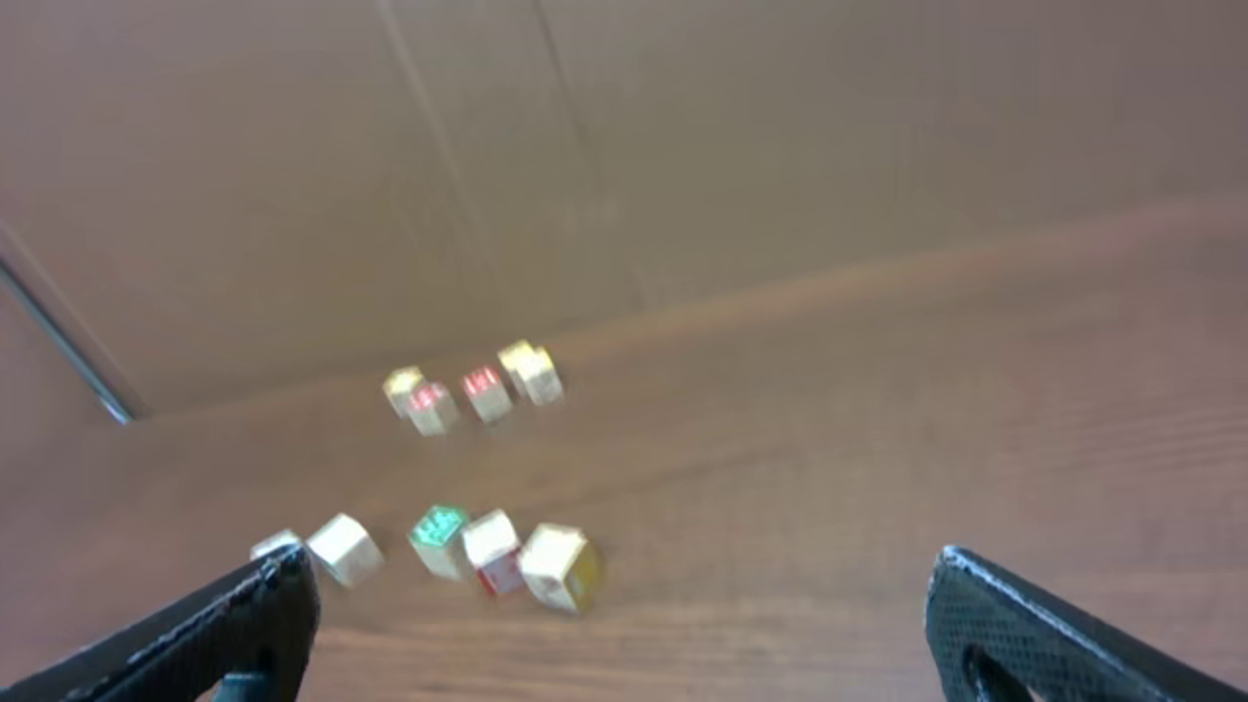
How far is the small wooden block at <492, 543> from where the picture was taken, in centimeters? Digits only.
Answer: 37.7
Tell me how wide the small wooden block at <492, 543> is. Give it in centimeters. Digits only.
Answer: 3.0
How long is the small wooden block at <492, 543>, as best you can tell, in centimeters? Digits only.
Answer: 4.7
